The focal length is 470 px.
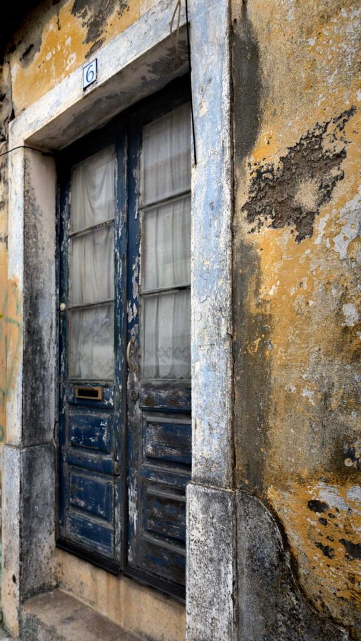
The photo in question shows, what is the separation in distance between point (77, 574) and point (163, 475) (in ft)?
3.53

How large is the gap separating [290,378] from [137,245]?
4.62 feet

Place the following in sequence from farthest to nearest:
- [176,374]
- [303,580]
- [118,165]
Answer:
[118,165]
[176,374]
[303,580]

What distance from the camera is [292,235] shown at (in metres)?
1.63

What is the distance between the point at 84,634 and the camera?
100 inches

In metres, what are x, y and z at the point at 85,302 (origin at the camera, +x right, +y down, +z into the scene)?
(-0.63, -0.12, 3.10)

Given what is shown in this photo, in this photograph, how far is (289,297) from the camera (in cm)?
162

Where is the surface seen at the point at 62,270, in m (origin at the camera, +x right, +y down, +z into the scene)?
(-0.82, -0.35, 3.27)

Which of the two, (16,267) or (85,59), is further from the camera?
(16,267)

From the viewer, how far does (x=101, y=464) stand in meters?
2.84

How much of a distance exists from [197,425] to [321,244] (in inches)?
33.5

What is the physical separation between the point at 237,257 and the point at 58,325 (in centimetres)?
183

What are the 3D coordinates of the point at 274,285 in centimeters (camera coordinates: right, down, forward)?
(33, -12, 167)

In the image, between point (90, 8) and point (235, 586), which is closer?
point (235, 586)

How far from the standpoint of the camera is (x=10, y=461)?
309 centimetres

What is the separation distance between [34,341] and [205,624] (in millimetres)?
2000

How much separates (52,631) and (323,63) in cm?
303

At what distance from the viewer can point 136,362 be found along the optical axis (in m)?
2.65

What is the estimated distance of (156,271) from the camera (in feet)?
8.54

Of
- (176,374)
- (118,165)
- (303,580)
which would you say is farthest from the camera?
(118,165)

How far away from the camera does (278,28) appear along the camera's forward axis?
171 centimetres

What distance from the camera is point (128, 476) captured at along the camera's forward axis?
8.70 feet
